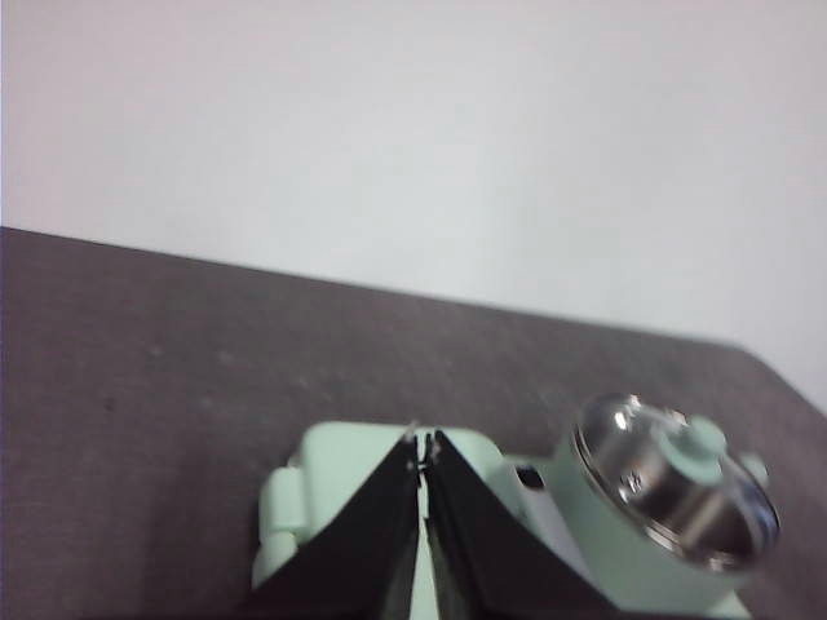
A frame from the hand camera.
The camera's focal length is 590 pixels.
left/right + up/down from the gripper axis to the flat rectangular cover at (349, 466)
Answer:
Go 5.2 cm to the left and 17.4 cm down.
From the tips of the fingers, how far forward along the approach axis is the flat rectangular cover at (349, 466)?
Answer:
24.0 cm from the fingertips.
